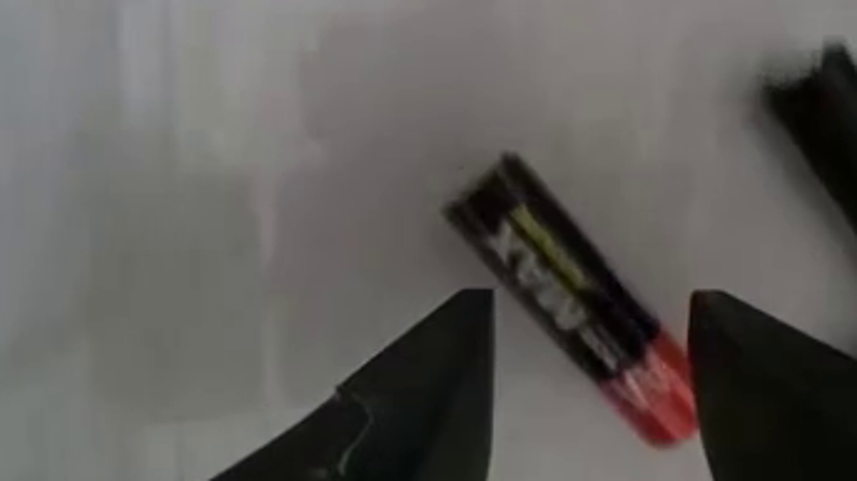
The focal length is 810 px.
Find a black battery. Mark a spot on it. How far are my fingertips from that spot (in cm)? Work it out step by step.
Where the fingertips would meet: at (588, 323), depth ≈ 10.9 cm
Black battery: at (579, 302), depth ≈ 11.5 cm
Ahead = object depth − fingertip depth = 11.5 − 10.9 = 0.6 cm
Right of the fingertips ≈ -0.1 cm
Down from the fingertips ≈ -0.2 cm
Total distance = √(ahead² + right² + down²) = √(0.6² + (-0.1)² + (-0.2)²) = 0.6 cm
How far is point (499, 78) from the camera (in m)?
0.123
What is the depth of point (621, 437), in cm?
13.0
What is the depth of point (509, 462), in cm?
12.9
